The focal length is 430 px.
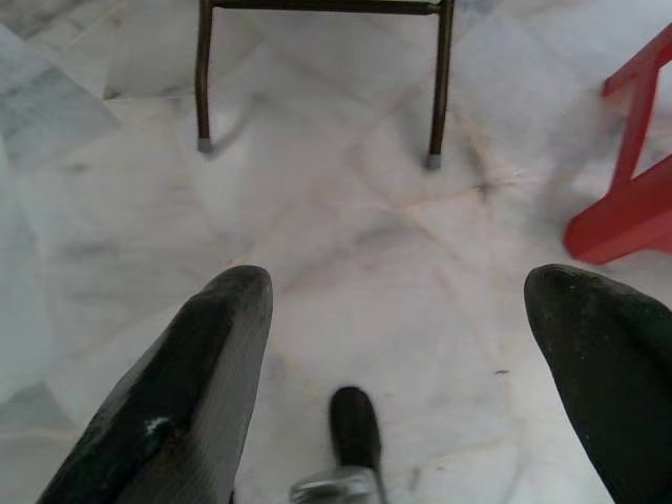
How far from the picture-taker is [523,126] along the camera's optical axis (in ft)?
2.431

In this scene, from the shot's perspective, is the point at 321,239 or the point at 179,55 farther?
the point at 179,55

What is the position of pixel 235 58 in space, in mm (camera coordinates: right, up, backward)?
(-198, 382, -865)

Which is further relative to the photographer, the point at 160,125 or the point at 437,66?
the point at 160,125

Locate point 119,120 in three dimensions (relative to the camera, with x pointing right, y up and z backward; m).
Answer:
(-0.432, 0.254, -0.858)

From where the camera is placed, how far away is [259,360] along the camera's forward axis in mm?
100

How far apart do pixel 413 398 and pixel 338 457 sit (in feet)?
0.457

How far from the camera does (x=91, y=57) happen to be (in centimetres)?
88.5

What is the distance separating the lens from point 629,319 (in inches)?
2.70

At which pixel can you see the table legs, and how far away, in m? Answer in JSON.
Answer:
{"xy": [203, 74], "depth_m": 0.750}

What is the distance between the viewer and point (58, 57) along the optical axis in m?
0.894

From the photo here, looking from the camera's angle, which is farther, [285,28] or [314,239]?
[285,28]

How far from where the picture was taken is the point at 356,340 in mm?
675

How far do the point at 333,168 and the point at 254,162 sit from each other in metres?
0.155

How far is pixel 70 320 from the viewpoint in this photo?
782mm

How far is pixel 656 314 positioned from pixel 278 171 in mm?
759

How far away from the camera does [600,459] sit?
0.076 metres

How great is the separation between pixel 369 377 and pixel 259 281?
23.88 inches
